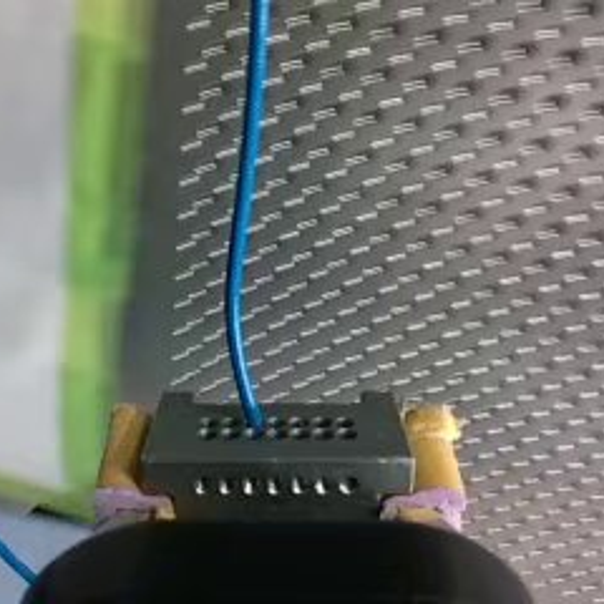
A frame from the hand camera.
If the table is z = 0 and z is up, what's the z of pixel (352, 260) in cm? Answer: 0.0 cm
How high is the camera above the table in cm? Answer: 36.3 cm
